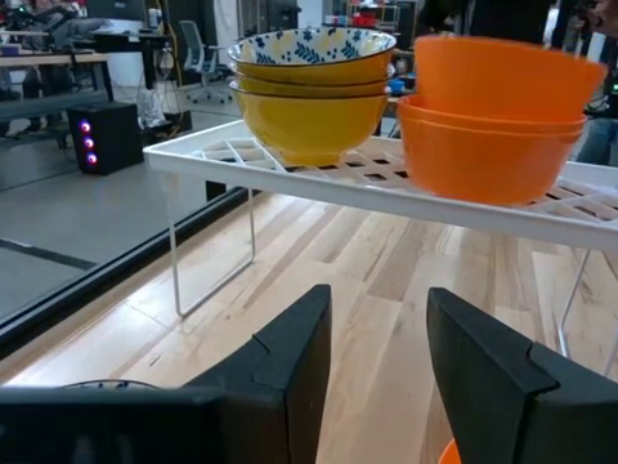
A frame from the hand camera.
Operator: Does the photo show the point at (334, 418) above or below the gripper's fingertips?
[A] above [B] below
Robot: [B] below
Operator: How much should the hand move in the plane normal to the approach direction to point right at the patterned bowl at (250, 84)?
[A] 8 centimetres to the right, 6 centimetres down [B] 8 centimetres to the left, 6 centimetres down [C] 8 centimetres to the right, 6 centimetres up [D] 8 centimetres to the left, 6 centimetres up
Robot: [D] 8 centimetres to the left, 6 centimetres up
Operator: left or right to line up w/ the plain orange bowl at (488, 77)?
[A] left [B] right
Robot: [B] right
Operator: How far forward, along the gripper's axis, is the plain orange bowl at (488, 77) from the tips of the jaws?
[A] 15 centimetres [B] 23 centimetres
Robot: [A] 15 centimetres
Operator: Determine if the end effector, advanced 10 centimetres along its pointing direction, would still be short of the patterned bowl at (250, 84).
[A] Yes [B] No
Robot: [A] Yes
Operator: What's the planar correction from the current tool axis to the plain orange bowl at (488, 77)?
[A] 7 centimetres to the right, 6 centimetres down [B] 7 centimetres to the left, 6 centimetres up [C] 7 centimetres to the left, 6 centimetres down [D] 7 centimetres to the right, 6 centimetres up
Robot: [D] 7 centimetres to the right, 6 centimetres up
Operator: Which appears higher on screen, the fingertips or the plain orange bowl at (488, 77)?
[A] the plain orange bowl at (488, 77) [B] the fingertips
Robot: [A] the plain orange bowl at (488, 77)
